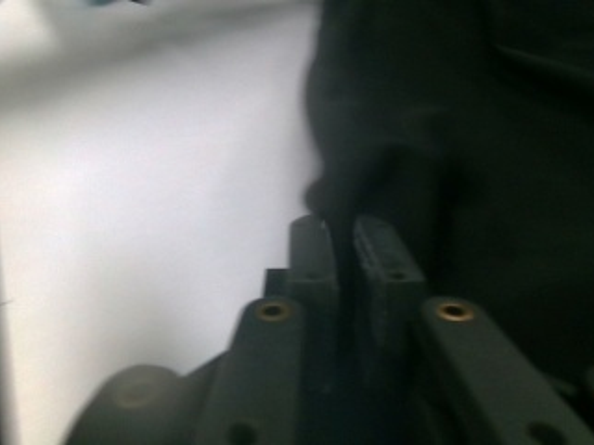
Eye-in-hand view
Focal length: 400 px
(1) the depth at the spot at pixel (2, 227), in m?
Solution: It's about 0.19 m away.
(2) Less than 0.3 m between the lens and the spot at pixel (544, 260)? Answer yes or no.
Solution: Yes.
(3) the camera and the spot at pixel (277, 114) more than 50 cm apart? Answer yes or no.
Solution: No.
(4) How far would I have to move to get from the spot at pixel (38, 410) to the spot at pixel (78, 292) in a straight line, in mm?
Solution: Around 45 mm, point to point.
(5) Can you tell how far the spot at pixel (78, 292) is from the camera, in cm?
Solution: It's about 17 cm away.
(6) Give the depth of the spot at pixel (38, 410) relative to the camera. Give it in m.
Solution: About 0.14 m.
